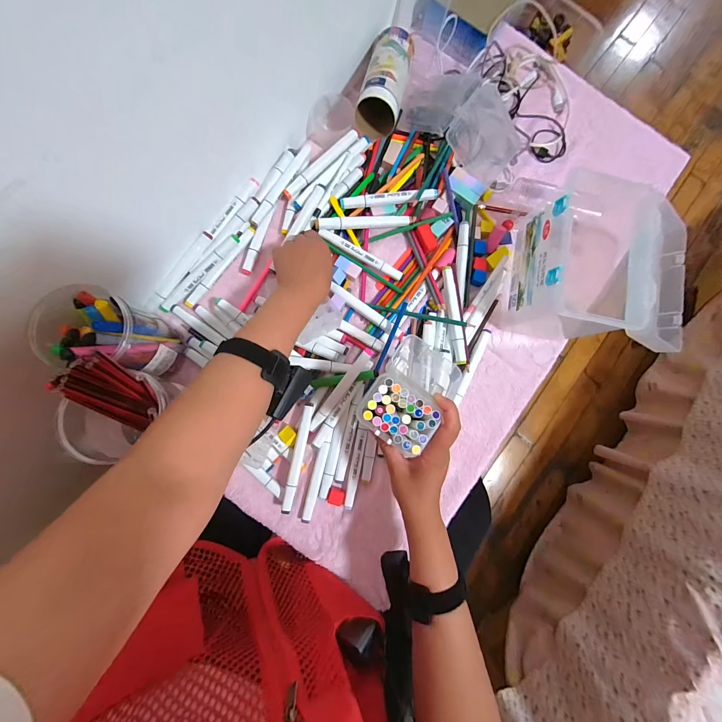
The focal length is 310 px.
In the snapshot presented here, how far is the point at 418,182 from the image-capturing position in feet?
1.676

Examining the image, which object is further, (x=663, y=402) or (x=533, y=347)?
(x=663, y=402)

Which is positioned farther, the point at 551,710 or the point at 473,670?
the point at 551,710

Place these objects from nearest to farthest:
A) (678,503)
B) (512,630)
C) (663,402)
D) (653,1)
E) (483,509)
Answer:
(483,509)
(678,503)
(512,630)
(663,402)
(653,1)

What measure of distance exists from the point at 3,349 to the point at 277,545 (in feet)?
1.334

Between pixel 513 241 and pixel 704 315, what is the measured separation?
3.006 ft

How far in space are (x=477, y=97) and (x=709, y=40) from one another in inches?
64.40

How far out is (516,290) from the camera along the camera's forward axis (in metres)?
0.475

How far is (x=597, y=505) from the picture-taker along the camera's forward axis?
2.694 ft

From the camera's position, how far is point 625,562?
68.5 cm

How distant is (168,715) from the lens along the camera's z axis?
0.788 feet

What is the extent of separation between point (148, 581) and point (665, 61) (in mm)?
2095

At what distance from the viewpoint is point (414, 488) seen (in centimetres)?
36.1

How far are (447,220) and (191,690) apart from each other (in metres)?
0.622

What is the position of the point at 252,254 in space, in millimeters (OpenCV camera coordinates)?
(-167, -165, 486)

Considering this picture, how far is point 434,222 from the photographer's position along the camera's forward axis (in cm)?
50.7

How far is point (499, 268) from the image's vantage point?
0.504 m

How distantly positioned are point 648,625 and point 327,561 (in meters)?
0.644

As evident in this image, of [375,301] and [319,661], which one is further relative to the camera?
[375,301]

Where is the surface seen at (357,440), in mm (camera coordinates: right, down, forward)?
(-5, 117, 467)

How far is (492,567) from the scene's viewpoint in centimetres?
96.0

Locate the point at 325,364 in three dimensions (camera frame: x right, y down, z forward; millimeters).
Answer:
(-51, 4, 458)

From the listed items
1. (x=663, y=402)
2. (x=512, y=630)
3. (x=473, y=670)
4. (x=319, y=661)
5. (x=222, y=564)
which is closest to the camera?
(x=319, y=661)
